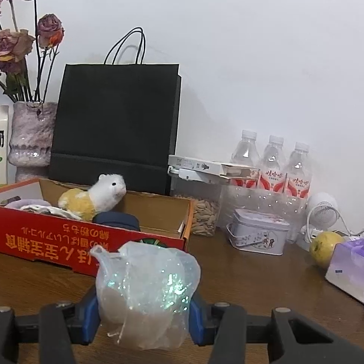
How far does the camera sit from the purple packet at [362, 274]? Report lengths in metres.

approximately 0.358 meters

Taking depth into account, what's the distance between the purple packet at [362, 274] and the red cardboard box at [75, 241]? Report lengths in metres.

approximately 0.424 meters

How far away does pixel [274, 275] sit from the point where this was shot? Report lengths in metres.

approximately 0.412 meters

Which of the pear at [325, 248] and the red cardboard box at [75, 241] is at the front, depth-wise?

the red cardboard box

